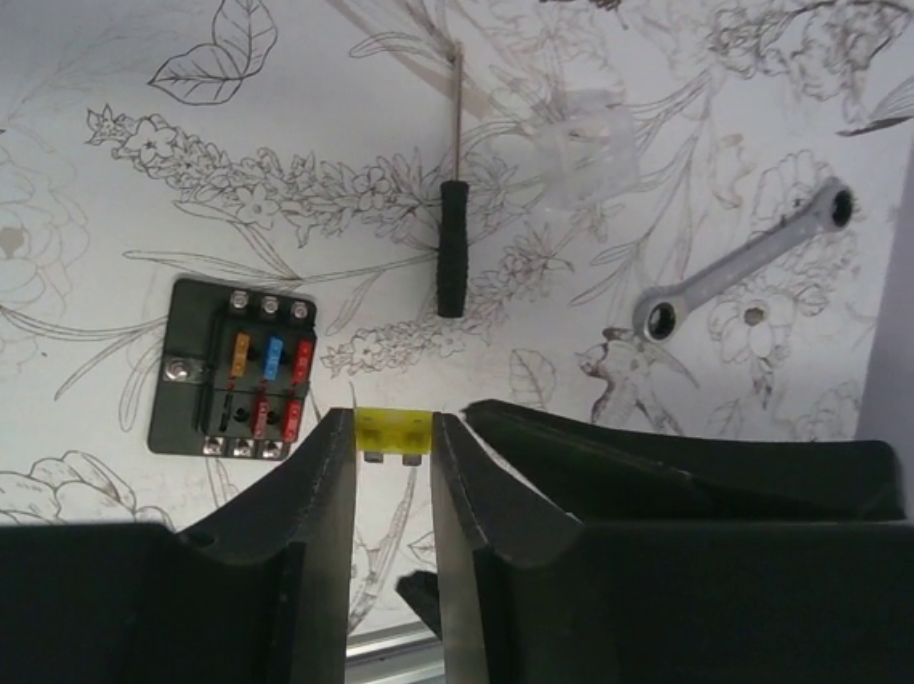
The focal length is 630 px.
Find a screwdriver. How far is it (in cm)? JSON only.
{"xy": [452, 250], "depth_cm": 33.7}
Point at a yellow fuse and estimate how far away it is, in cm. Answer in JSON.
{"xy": [385, 433], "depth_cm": 14.8}
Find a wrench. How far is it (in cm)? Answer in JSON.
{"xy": [663, 309], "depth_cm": 43.1}
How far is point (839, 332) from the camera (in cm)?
52.9
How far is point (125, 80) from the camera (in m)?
0.27
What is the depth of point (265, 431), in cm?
30.5
